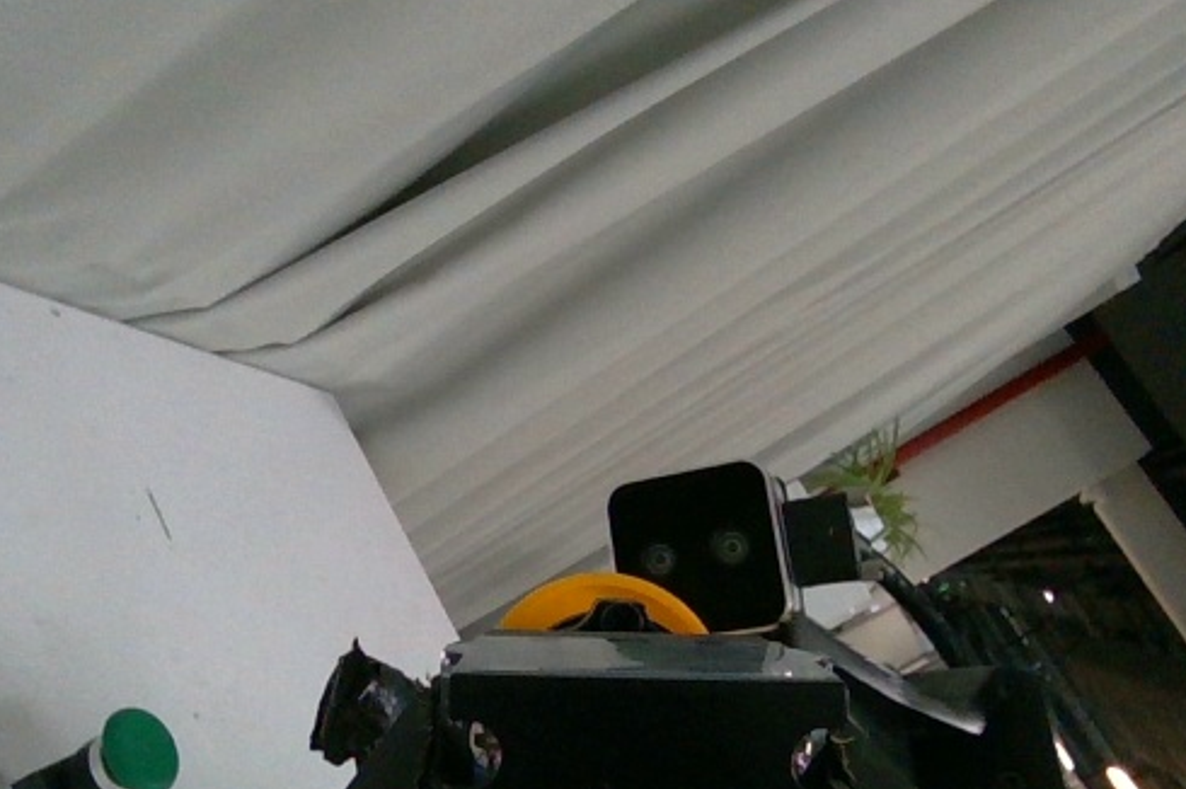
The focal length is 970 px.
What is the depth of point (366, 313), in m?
0.81
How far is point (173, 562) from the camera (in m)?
0.60
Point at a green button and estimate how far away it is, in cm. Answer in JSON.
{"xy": [139, 744], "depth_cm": 39.1}
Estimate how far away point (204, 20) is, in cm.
46.1
